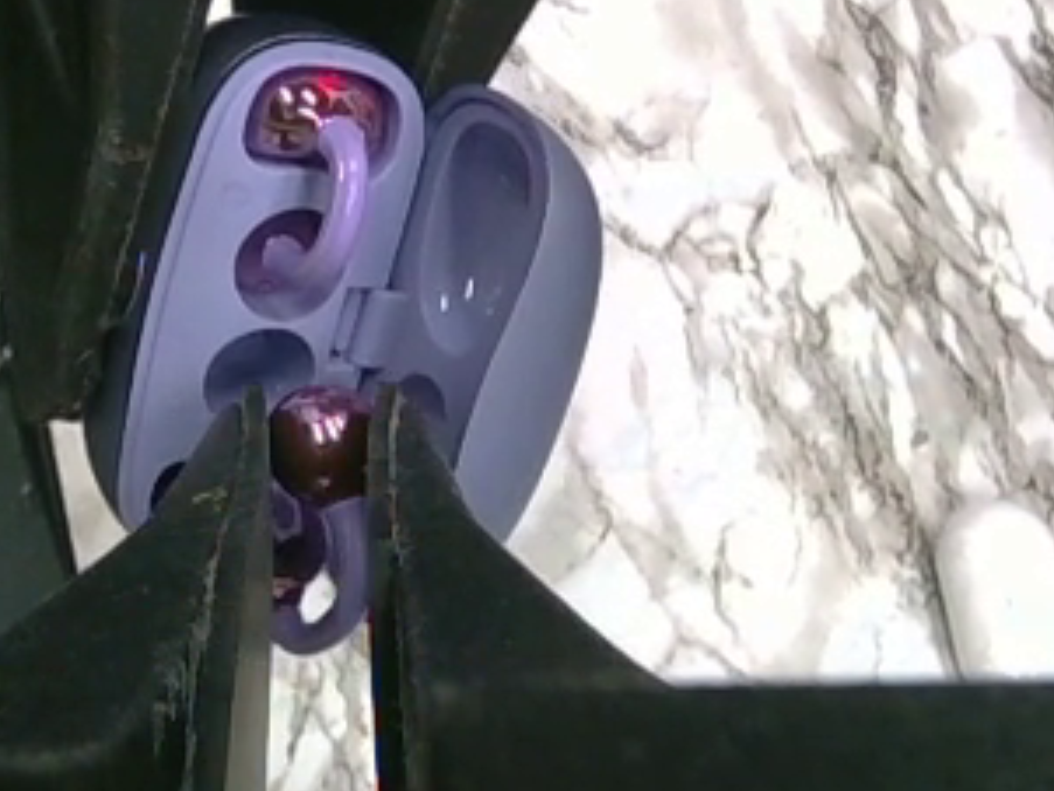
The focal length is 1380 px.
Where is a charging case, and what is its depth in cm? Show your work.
Location: (463, 299)
Opposite edges: (144, 255), (573, 385)
Apparent size = sqrt((573 - 144)**2 + (385 - 255)**2) = 448 px
Actual size ~ 4.9 cm
Distance = focal length * actual size / apparent size = 1380 * 4.9 / 448 = 15.1 cm
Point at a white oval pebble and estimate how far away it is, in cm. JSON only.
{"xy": [999, 568], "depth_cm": 42.7}
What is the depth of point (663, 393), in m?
0.444
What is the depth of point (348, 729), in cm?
39.9
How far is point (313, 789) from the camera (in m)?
0.394
